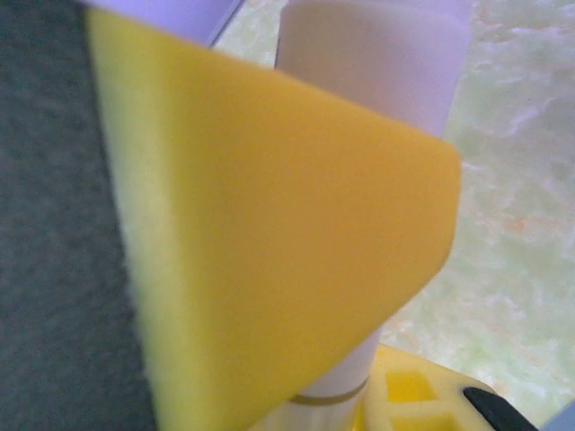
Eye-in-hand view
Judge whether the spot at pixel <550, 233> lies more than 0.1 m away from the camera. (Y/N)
Y

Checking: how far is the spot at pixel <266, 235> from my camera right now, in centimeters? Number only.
2.8

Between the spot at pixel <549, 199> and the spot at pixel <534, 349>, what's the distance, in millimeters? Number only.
108

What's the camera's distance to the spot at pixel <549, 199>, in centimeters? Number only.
25.5

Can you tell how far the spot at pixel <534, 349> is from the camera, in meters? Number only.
0.238

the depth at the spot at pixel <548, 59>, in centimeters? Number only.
27.9

